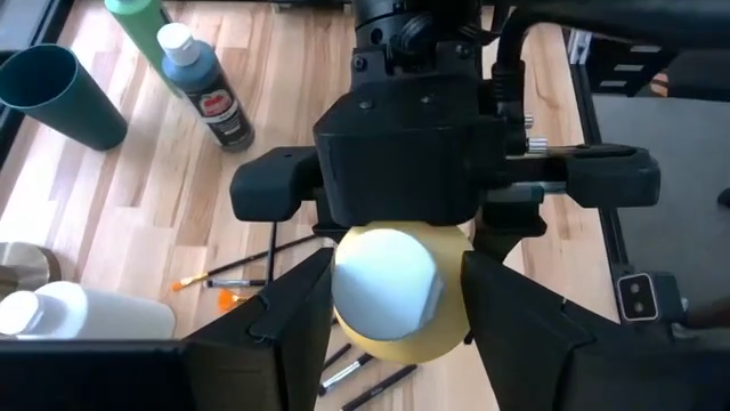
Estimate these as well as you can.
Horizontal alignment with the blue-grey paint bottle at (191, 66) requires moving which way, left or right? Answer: left
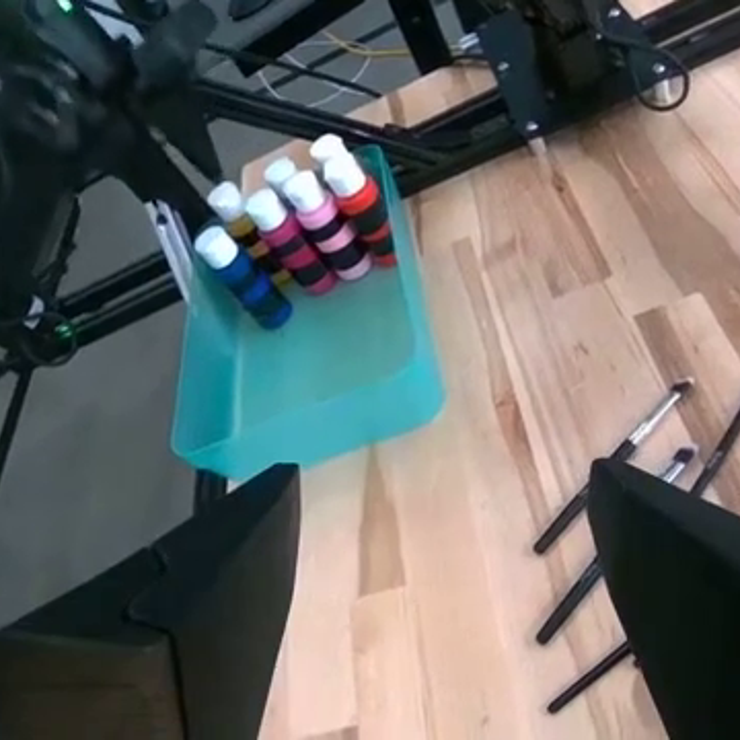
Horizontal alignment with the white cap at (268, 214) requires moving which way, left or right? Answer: left
